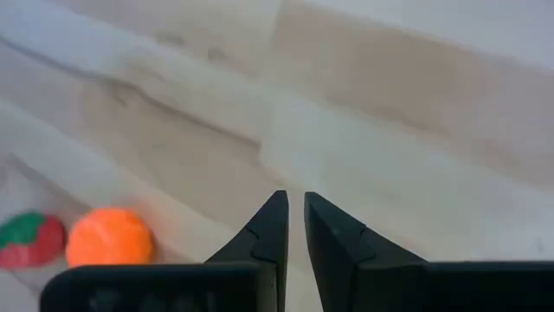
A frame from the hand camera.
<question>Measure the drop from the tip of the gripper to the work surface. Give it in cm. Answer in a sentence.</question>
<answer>The tool tip's height over the work surface is 4.3 centimeters.</answer>
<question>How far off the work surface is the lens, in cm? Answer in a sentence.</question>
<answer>The camera is 14.5 centimeters above the work surface.</answer>
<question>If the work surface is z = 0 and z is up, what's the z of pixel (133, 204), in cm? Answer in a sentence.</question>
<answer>Measured up from the work surface, pixel (133, 204) is at 0.0 centimeters.</answer>
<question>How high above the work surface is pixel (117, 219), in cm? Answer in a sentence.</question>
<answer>Measured up from the work surface, pixel (117, 219) is at 2.2 centimeters.</answer>
